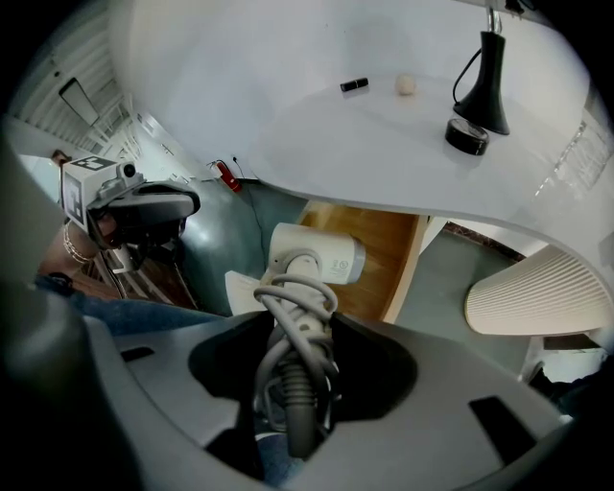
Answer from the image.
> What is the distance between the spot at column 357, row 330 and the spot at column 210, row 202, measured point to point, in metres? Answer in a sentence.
The vector from the spot at column 357, row 330 to the spot at column 210, row 202 has a length of 2.536 m.
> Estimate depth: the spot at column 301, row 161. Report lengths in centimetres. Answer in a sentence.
Relative to the camera, the spot at column 301, row 161 sits at a depth of 16.3 cm.
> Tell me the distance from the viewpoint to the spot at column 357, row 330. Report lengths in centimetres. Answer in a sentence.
The spot at column 357, row 330 is at a depth of 6.6 cm.
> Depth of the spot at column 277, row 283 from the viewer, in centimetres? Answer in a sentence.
The spot at column 277, row 283 lies at roughly 10.8 cm from the camera.
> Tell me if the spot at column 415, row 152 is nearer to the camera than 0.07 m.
no
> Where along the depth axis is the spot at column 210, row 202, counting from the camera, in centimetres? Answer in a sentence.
The spot at column 210, row 202 is at a depth of 199.6 cm.
